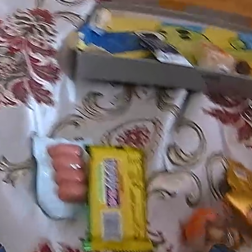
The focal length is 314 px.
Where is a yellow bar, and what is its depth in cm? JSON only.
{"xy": [116, 200], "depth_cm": 28.2}
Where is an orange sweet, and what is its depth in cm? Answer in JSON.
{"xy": [201, 222], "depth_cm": 26.7}
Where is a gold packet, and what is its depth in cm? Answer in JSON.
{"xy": [248, 200], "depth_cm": 26.5}
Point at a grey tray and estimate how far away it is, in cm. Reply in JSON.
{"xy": [138, 74], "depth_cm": 38.1}
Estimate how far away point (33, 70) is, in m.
0.37
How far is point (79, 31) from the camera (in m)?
0.43
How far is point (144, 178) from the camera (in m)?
0.30
